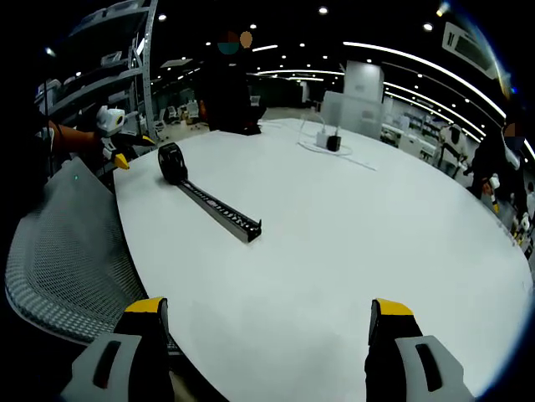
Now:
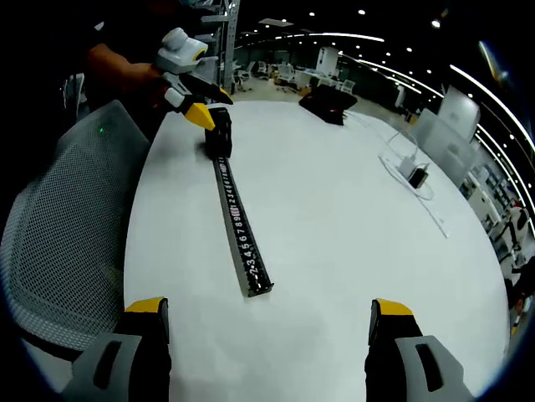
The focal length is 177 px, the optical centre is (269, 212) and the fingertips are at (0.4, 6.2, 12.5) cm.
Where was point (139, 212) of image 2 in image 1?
[131, 236]
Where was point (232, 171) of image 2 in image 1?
[197, 186]
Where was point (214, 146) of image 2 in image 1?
[173, 173]
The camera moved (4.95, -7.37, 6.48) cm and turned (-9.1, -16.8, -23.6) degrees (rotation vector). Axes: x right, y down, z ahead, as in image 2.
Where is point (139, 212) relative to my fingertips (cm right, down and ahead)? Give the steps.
Match in image 1: (131, 236)
Lens distortion: noticeable, but triangulation still works here
With the camera's turn undone = (131, 236) rotated by (9.1, 16.8, 23.6) degrees = (205, 167)
Parallax in x = 205 − 139 = 66 px
Pixels from centre = 205 − 269 = -64 px
Depth = (focal length × move right − pixels from centre × move ahead) / parallax = (177 × 4.95 − (-64) × 6.48) / 66 = (876.15 − (-414.72)) / 66 = 1290.87 / 66 = 19.6 cm
Right of the camera ≈ -18.0 cm
Down from the camera ≈ 0.0 cm
From the fingertips = (right, down, depth) − fingertips = (-18.0, 0.0, 19.6) − (0.4, 6.2, 12.5) = (-18.4, -6.2, 7.1) cm
Between the fingers? no
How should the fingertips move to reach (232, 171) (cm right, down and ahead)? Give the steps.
Match in image 1: (197, 186)
Lens distortion: too large to triangulate
Depth ≈ 26.9 cm
Right of the camera ≈ -5.8 cm
Down from the camera ≈ -6.4 cm
From the fingertips = (right, down, depth) − fingertips = (-5.8, -6.4, 26.9) − (0.4, 6.2, 12.5) = (-6.2, -12.6, 14.4) cm
Between the fingers? no
